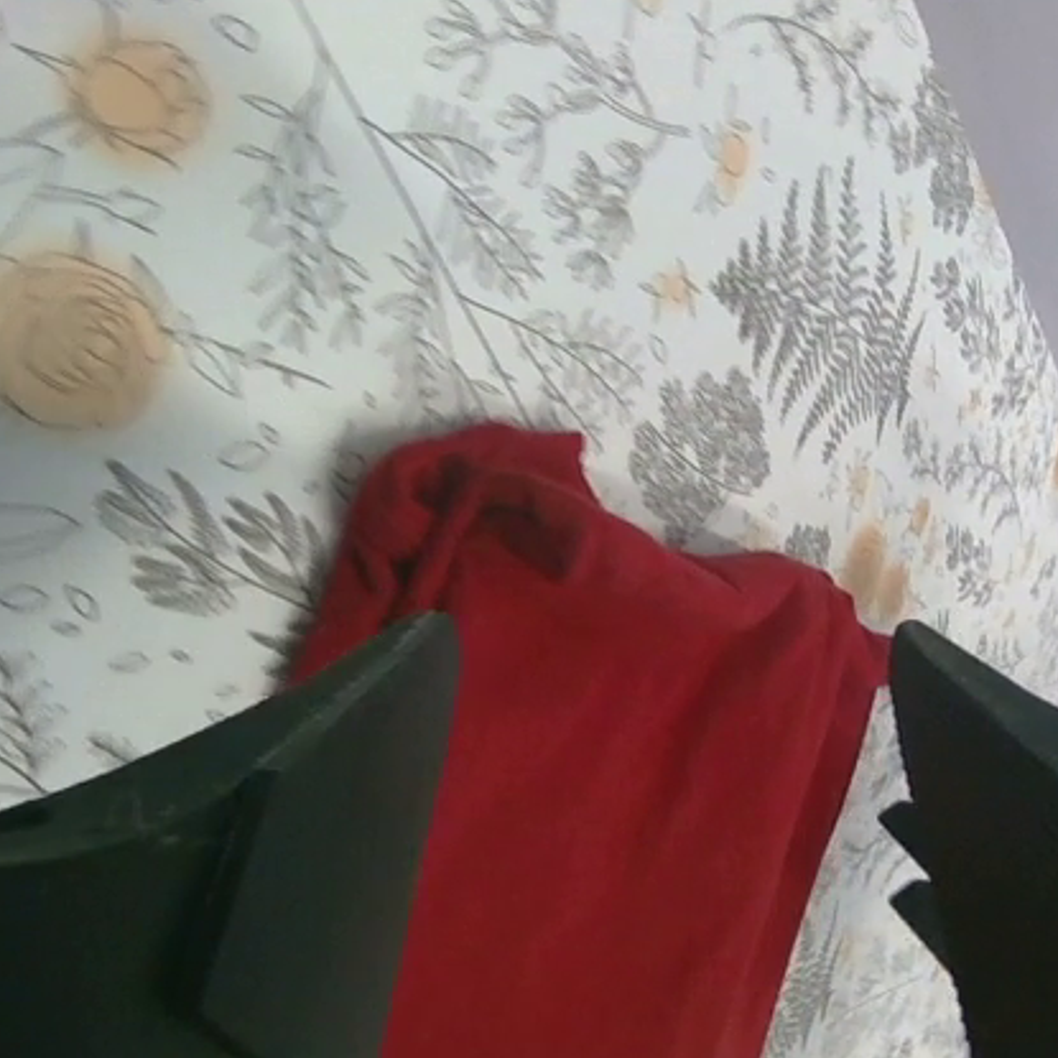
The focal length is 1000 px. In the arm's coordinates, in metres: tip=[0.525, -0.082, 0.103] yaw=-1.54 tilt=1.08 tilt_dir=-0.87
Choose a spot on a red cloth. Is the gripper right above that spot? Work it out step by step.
Red cloth: pixel (661, 715)
Where the gripper would land: (313, 542)
Gap right in the image ≈ 0.085 m
Gap up in the image ≈ -0.066 m
Image right, in the arm's axes = (cos(yaw), sin(yaw)) = (cos(-1.54), sin(-1.54)) = (0.031, -1.000)
Image up, in the arm's axes = (-sin(yaw), cos(yaw)) = (1.000, 0.031)
Move = gap right × image right + gap up × image up = 0.085 × (0.031, -1.000) + (-0.066) × (1.000, 0.031) = (-0.063, -0.087) m
New position = tip + move = (0.525, -0.082) + (-0.063, -0.087) = (0.462, -0.169) m
Length of the move = √((-0.063)² + (-0.087)²) = 0.107 m
Lined up (within 0.02 m)? 0.107 ≥ 0.02, so no
